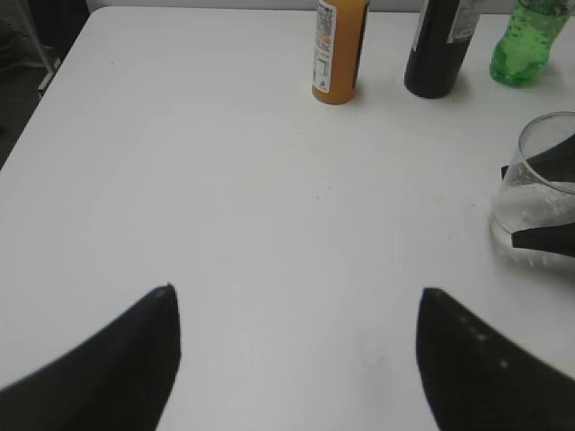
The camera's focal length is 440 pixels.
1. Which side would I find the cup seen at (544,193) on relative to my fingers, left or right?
right
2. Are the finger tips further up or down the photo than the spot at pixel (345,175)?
down
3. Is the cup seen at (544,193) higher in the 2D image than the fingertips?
yes
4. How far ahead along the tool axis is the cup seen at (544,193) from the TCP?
19 cm
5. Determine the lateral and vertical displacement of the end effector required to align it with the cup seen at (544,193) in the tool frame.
18 cm right, 3 cm down
